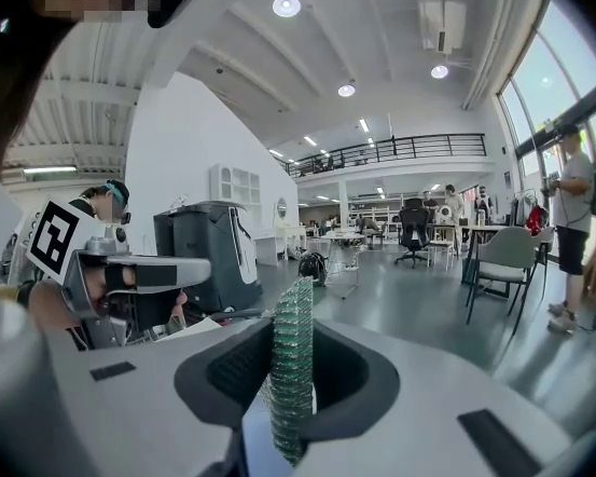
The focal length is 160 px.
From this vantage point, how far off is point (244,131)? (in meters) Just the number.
2.983
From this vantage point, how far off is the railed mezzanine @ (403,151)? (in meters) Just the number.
4.652
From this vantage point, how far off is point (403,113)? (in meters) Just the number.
4.362
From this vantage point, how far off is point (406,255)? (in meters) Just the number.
2.739
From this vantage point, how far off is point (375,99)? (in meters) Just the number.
4.468
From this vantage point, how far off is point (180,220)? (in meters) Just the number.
1.200
